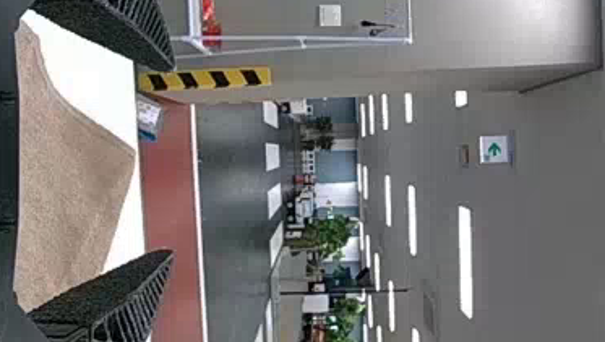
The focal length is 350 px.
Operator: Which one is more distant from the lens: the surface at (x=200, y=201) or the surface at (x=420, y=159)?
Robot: surface at (x=420, y=159)
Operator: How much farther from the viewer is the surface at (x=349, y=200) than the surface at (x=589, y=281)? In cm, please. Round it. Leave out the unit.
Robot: 799
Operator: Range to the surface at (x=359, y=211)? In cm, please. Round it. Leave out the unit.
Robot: 1019
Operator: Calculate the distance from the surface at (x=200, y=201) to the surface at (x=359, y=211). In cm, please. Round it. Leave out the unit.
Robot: 752
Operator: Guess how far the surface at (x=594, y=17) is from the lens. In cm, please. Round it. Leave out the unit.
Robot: 189
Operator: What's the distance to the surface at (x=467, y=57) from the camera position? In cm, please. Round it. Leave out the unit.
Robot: 194
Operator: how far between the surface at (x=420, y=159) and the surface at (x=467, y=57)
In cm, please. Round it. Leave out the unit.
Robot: 388
